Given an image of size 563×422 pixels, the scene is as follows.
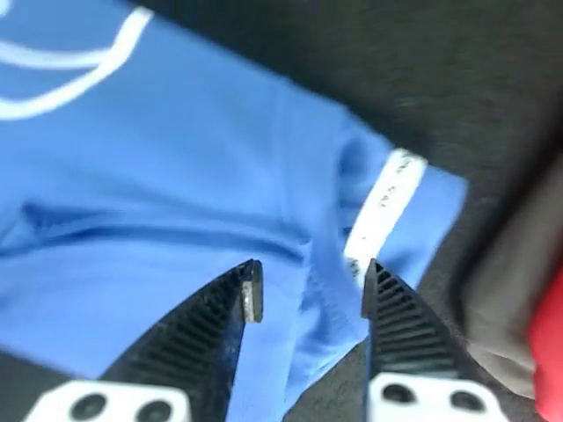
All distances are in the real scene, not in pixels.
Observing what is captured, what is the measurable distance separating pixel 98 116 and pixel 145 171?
0.024 metres

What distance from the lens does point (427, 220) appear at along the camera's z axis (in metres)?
0.152

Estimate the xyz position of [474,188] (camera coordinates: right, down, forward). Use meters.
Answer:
(0.070, -0.009, 0.152)

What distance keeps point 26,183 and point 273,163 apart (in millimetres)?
91

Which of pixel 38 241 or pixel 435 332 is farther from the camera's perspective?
pixel 38 241

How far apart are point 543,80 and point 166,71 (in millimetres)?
131

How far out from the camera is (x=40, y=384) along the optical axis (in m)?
0.181

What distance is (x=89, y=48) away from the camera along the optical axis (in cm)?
13.3

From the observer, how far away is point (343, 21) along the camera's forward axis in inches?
5.17

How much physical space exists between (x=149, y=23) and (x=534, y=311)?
0.543 feet

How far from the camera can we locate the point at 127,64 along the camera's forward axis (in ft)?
0.445

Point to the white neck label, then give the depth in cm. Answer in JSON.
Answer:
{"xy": [383, 206], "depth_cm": 15.0}

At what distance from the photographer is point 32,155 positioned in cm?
14.4

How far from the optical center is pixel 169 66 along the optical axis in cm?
13.6

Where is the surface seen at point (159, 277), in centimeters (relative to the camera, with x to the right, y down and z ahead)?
(-5.3, 2.7, 16.1)

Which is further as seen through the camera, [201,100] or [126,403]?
[201,100]

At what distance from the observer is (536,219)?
14.5 cm
